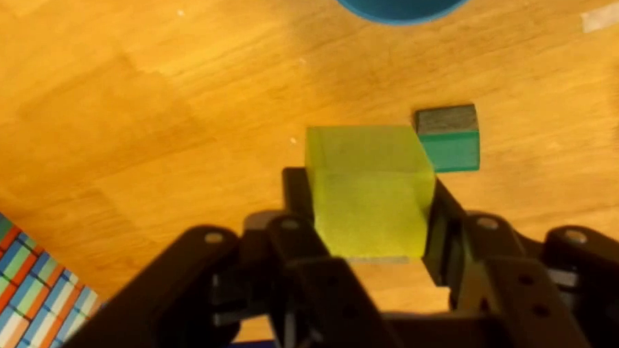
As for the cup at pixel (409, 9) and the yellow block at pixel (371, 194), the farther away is the cup.
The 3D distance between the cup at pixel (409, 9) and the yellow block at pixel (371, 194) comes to 0.12m.
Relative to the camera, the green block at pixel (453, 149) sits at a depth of 0.34m.
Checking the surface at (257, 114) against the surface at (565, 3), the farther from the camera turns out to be the surface at (257, 114).
